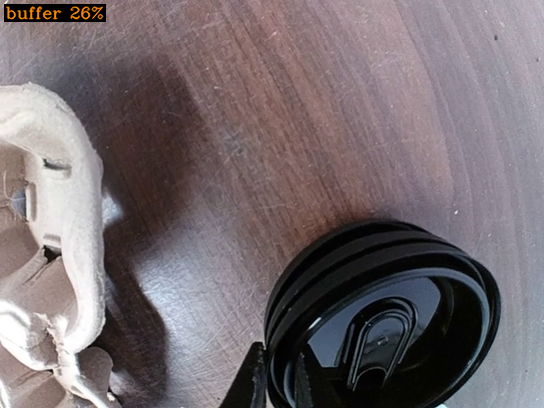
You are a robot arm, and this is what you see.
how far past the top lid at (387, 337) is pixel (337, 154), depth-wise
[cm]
2.9 cm.
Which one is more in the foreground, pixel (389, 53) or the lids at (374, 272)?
The lids at (374, 272).
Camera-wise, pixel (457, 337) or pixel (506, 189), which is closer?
Pixel (457, 337).
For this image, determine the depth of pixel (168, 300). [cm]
12.7 cm.
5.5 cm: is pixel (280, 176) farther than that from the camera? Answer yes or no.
Yes.
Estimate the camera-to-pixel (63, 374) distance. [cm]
13.0 cm.
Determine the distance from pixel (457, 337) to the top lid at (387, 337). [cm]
3.0 cm.
